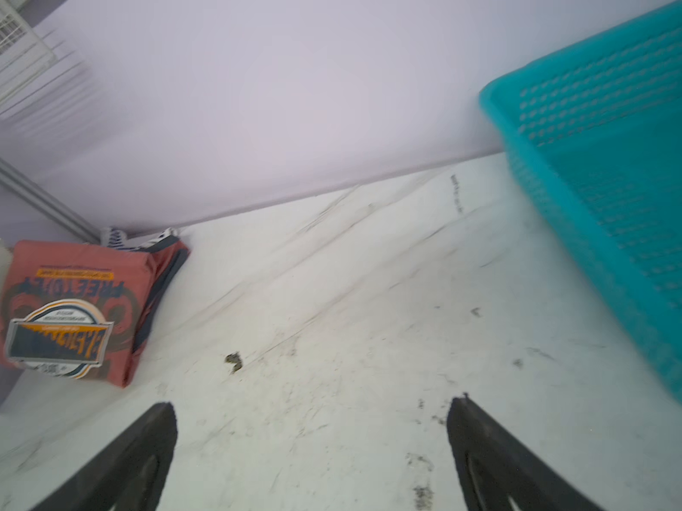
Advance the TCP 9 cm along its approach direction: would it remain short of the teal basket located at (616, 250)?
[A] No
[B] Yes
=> B
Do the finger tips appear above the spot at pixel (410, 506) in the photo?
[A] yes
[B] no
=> A
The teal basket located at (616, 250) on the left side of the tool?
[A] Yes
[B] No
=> B
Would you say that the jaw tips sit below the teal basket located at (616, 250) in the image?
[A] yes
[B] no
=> A
